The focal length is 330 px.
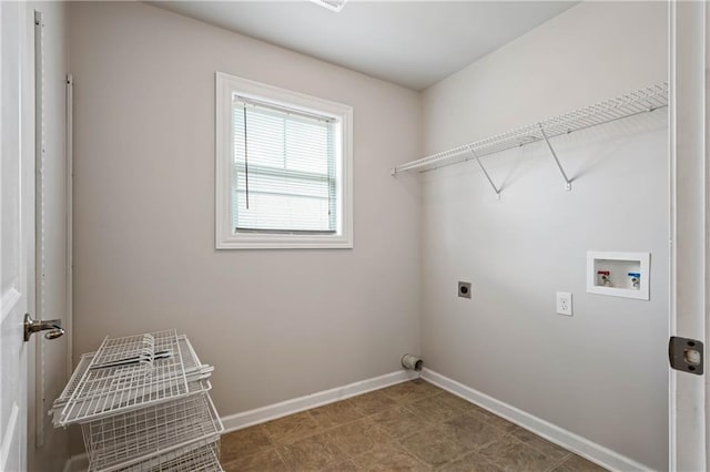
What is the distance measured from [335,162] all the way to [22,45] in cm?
185

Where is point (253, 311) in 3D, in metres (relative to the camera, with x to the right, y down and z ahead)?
(-0.66, 0.49, 2.16)

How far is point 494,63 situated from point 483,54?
118 millimetres

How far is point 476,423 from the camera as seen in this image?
212cm

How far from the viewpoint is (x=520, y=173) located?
7.03ft

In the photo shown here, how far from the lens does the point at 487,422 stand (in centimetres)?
213

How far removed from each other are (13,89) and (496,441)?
245 centimetres

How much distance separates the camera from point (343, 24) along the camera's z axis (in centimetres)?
206

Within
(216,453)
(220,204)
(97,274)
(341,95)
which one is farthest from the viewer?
(341,95)

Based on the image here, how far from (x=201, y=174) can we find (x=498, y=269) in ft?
6.64

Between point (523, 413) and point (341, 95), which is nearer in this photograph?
point (523, 413)

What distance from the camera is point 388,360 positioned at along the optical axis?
2.73m

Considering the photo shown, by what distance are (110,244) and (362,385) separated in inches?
75.7

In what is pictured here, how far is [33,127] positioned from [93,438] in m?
1.19

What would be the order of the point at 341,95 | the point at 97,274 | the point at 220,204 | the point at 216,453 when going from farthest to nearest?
the point at 341,95 > the point at 220,204 > the point at 97,274 > the point at 216,453

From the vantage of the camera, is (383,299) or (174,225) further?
(383,299)

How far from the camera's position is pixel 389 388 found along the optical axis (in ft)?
8.66

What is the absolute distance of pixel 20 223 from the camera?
0.72 m

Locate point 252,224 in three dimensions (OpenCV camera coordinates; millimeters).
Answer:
(-687, -78, 2227)

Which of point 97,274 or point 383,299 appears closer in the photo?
point 97,274

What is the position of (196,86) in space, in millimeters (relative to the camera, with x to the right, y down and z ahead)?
(-952, -899, 2004)

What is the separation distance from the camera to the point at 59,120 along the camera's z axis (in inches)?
59.1

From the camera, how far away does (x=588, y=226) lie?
181cm
